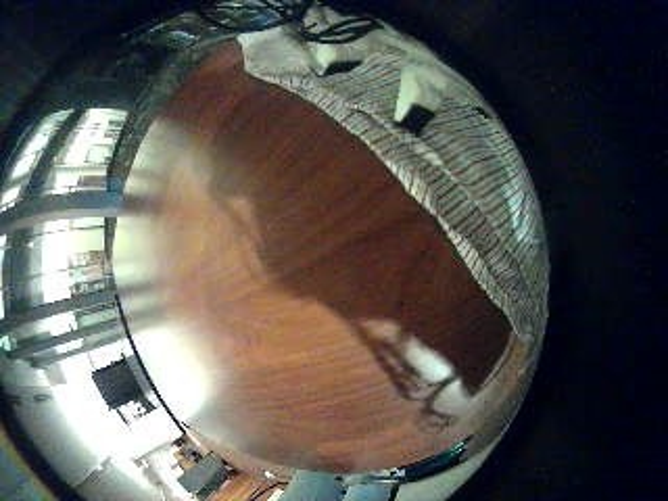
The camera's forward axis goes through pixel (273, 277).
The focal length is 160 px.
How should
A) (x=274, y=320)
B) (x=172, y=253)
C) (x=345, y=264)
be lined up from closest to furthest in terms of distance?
1. (x=345, y=264)
2. (x=274, y=320)
3. (x=172, y=253)

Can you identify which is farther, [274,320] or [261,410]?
[261,410]

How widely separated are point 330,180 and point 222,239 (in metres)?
0.068

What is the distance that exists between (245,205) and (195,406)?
28.4 cm

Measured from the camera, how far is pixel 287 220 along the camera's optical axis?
0.070 metres

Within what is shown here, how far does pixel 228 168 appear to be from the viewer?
0.271 ft

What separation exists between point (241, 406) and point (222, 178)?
0.184 metres

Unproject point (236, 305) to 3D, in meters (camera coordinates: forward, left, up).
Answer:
(0.095, 0.022, -0.017)

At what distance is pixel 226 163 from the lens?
0.273 ft

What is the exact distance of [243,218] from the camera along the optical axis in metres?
0.083

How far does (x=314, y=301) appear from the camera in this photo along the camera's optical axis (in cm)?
7.0

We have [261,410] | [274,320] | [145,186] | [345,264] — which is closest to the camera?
[345,264]

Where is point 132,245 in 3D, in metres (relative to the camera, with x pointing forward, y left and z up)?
(0.205, 0.235, 0.055)

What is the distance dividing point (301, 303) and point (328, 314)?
0.014 meters

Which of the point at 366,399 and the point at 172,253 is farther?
the point at 172,253

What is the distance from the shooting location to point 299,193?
6.5 centimetres

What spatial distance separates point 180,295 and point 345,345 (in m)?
0.136

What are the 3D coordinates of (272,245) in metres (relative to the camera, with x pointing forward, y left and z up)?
(0.076, 0.000, 0.016)

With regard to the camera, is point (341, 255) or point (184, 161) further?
point (184, 161)

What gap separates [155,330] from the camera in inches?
7.68

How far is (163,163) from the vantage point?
0.126 meters

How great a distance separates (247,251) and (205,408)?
0.224 metres

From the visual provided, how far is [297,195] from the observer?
66mm
